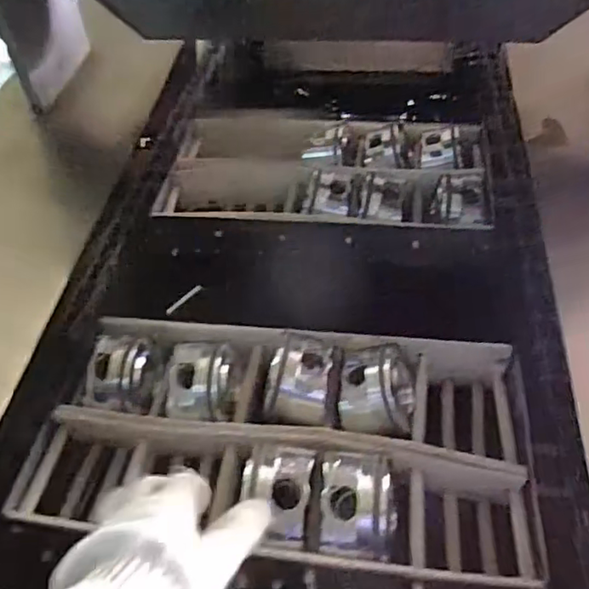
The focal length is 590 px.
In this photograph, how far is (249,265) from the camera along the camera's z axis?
760 mm

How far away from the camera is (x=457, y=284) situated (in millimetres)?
685

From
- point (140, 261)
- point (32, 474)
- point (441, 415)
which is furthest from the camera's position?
point (140, 261)

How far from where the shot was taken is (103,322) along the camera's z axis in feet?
2.037

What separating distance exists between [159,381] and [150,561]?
264 millimetres

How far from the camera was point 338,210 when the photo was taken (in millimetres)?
713

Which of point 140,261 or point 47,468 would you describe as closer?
point 47,468

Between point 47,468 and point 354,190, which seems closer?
point 47,468

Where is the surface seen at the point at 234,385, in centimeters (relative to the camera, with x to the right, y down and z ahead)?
(-5.9, 8.9, 57.9)

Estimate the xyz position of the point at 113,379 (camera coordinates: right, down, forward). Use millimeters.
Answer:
(-161, 76, 530)

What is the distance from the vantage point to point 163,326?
2.074ft

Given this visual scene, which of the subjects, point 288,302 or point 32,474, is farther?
point 288,302

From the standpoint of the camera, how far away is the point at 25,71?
665 millimetres

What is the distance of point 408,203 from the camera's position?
761mm

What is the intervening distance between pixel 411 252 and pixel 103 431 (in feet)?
1.281

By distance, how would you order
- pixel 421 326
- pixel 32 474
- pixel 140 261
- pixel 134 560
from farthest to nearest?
pixel 140 261
pixel 421 326
pixel 32 474
pixel 134 560

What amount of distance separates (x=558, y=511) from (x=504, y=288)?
0.796ft

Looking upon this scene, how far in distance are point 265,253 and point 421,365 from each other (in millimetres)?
268

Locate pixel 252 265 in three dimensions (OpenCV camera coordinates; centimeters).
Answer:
(-5.4, -3.8, 75.9)

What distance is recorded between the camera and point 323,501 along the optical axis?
448mm

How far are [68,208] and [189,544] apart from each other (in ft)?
2.126

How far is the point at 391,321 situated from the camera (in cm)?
70.3

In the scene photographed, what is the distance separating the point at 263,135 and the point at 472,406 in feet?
1.679
